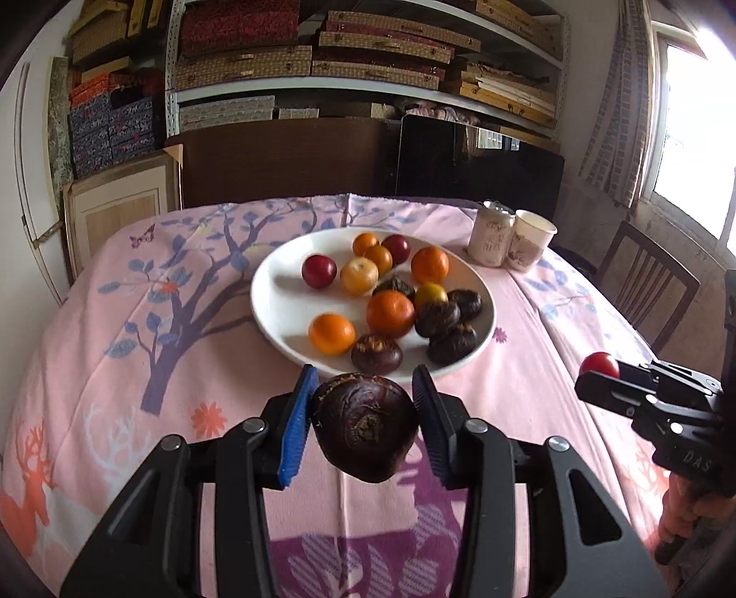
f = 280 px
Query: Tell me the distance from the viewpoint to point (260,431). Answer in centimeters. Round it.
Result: Roughly 8 centimeters.
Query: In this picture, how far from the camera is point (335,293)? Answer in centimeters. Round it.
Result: Roughly 32 centimeters.
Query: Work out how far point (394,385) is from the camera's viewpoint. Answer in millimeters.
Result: Roughly 111 millimeters.
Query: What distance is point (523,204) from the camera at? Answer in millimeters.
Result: Roughly 1221 millimeters.
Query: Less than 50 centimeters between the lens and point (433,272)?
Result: Yep.
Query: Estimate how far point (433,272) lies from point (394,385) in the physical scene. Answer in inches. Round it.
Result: Roughly 9 inches.
